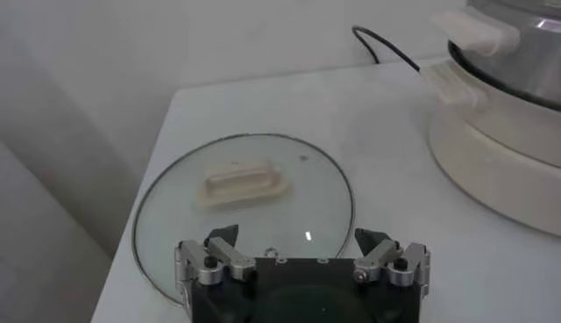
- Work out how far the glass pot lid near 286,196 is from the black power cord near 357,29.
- 14.9 inches
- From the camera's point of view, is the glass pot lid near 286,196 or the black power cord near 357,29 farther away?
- The black power cord
